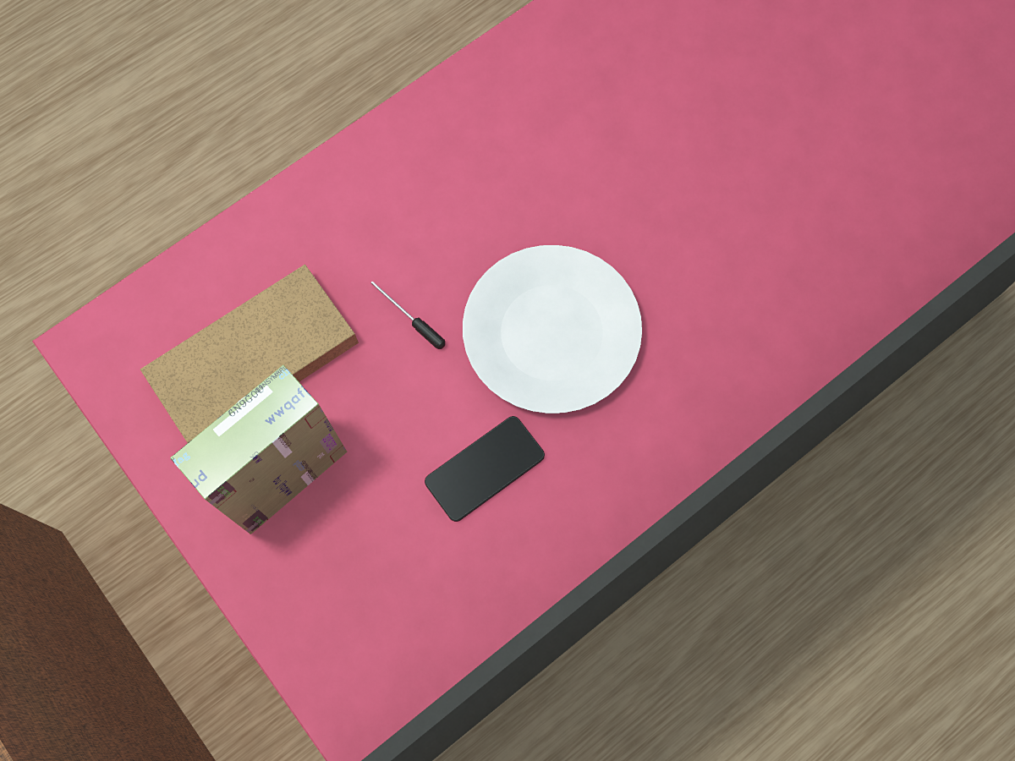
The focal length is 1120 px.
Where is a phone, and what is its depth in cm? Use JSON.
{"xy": [484, 468], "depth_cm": 146.1}
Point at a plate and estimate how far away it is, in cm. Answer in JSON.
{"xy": [551, 329], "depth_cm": 152.4}
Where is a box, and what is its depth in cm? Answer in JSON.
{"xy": [261, 451], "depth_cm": 125.3}
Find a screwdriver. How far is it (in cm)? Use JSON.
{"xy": [419, 325], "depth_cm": 151.6}
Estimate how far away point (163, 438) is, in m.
1.487
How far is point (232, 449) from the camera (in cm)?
125.3
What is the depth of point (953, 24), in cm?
166.8
